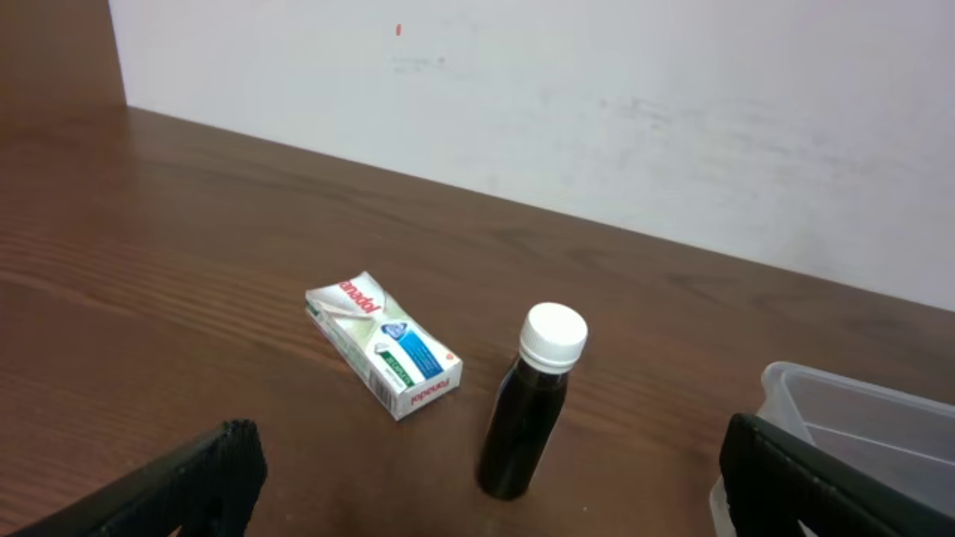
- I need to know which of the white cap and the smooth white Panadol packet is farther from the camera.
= smooth white Panadol packet
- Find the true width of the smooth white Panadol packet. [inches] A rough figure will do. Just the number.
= 2
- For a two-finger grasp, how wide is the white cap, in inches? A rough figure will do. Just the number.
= 1
